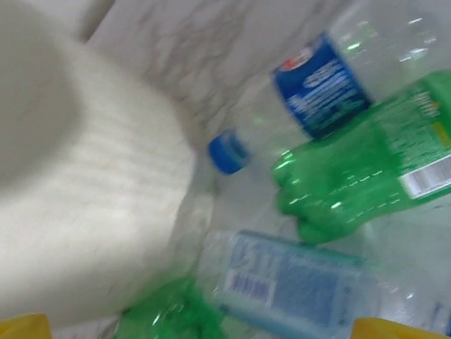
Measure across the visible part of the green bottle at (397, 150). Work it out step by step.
True size ≈ 5.7 cm
Endpoints: (378, 104), (420, 204)
Size in pixels = √((420 − 378)² + (204 − 104)²) = 108 px
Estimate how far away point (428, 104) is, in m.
0.179
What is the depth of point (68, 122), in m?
0.201
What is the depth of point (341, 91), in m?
0.216
